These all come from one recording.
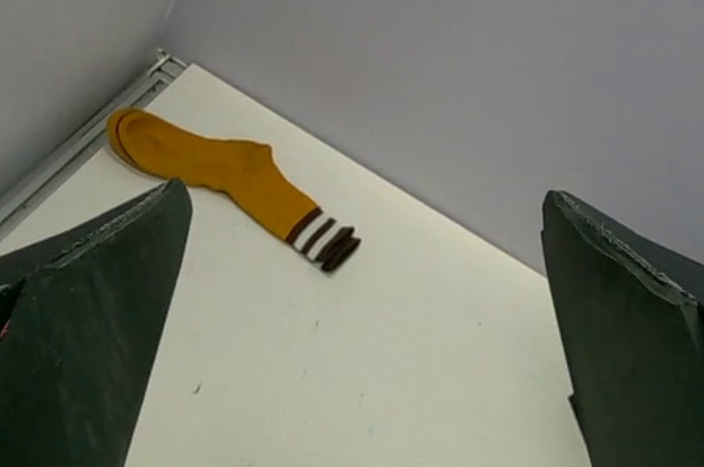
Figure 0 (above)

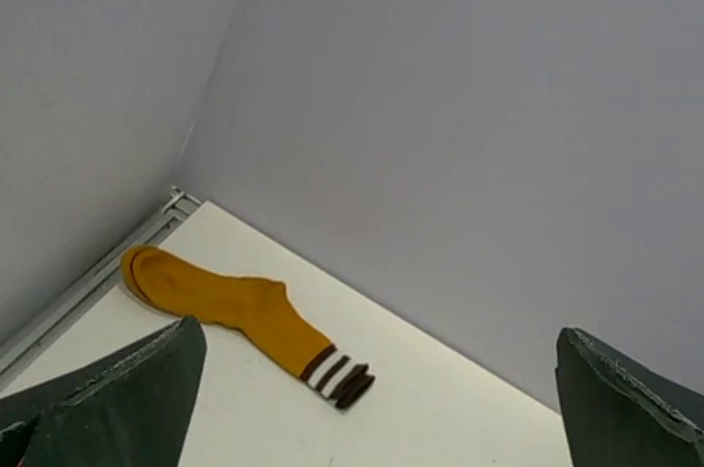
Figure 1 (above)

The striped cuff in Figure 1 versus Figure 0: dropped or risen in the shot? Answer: dropped
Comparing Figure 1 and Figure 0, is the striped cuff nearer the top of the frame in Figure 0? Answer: yes
